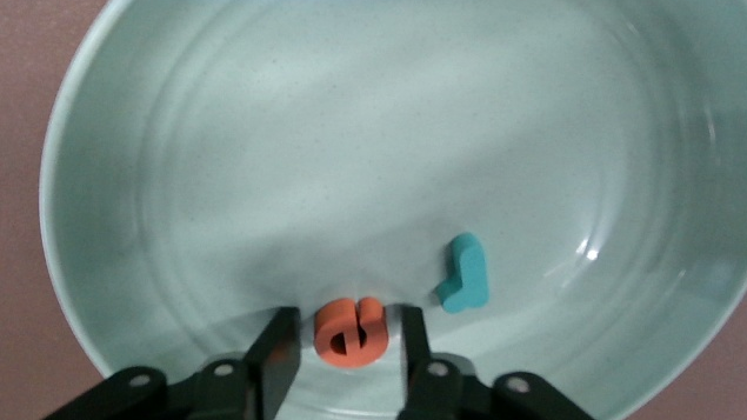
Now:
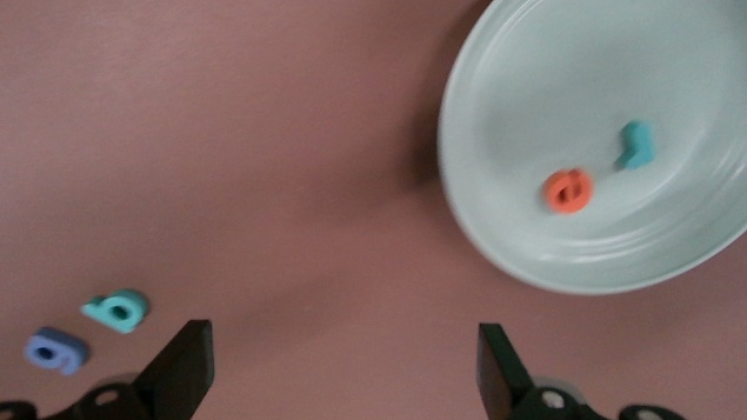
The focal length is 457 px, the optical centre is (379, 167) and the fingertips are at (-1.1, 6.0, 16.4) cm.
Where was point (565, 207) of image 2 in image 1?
[344, 359]
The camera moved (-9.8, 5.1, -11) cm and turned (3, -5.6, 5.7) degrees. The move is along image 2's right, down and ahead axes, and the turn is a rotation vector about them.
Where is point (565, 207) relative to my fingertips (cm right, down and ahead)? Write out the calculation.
In image 1: (344, 359)
Lens distortion: small
With the camera's turn undone = (344, 359) rotated by (-3, 5.6, -5.7) degrees = (409, 388)
Shift in y = 388 - 207 = 181 px
Pixels from centre = 388 - 167 = 221 px
Depth = (focal length * move down - pixels from centre * move ahead) / shift = (457 * 5.1 - 221 * (-11)) / 181 = (2330.7 - (-2431)) / 181 = 4761.7 / 181 = 26.3 cm
Right of the camera = (x - centre x) * depth / focal length = (565 - 379) * 26.3 / 457 = 10.7 cm
Down from the camera = (y - centre y) * depth / focal length = (207 - 167) * 26.3 / 457 = 2.3 cm
From the fingertips = (right, down, depth) - fingertips = (10.7, 2.3, 26.3) - (-1.1, 6.0, 16.4) = (11.8, -3.7, 9.9) cm
Would closing now pinch that exact spot? no
